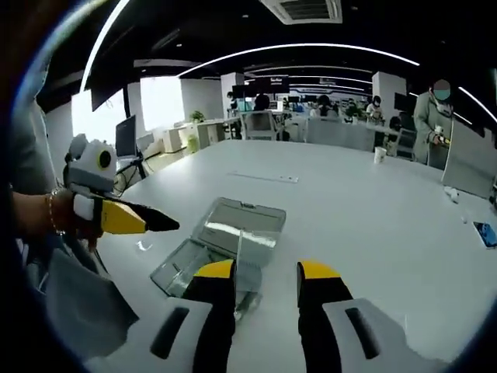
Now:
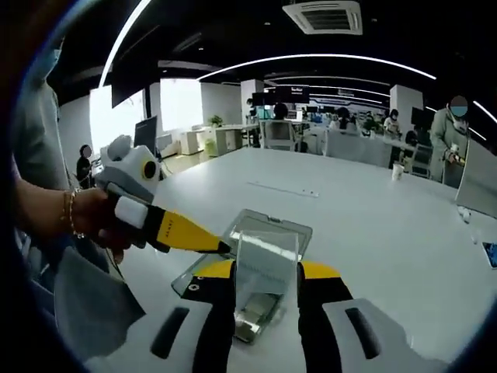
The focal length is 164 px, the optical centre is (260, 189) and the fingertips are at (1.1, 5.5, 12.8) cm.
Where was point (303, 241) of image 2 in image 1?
[277, 225]
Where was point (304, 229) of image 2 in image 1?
[277, 213]
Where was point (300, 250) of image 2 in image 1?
[275, 235]
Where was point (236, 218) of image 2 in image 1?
[210, 207]
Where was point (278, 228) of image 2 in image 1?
[251, 213]
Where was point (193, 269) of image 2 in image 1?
[170, 260]
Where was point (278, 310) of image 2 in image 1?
[255, 297]
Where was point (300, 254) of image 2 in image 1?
[276, 239]
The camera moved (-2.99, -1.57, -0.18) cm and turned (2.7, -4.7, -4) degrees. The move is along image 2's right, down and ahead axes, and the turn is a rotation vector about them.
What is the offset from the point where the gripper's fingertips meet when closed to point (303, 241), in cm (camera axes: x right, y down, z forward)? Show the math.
Match in image 1: (277, 225)
Lens distortion: too large to triangulate
Depth by eye ≈ 29.0 cm
Right of the camera ≈ 8.0 cm
Down from the camera ≈ 9.8 cm
From the fingertips = (right, down, depth) − fingertips = (8.0, 9.8, 29.0) − (1.1, 5.5, 12.8) = (6.9, 4.3, 16.2) cm
Between the fingers? no
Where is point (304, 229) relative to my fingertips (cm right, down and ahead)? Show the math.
Match in image 1: (277, 213)
Lens distortion: too large to triangulate
Depth by eye ≈ 30.6 cm
Right of the camera ≈ 8.5 cm
Down from the camera ≈ 7.9 cm
From the fingertips = (right, down, depth) − fingertips = (8.5, 7.9, 30.6) − (1.1, 5.5, 12.8) = (7.4, 2.4, 17.8) cm
Between the fingers? no
